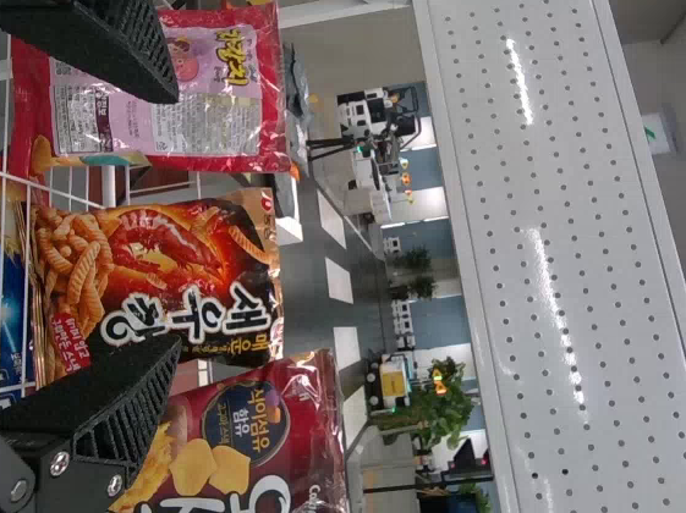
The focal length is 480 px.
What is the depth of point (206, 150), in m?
0.44
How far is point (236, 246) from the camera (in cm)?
40.7
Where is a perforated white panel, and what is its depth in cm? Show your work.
Position in the image: (559, 233)
Edge pixels: (460, 274), (670, 228)
Span in the image = √((670 − 460)² + (274 − 228)²) = 215 px
Real span ≈ 19.0 cm
Depth = focal length × real span ÷ span in the image = 480 × 19.0 ÷ 215 = 42.4 cm
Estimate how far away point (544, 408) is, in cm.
39.3
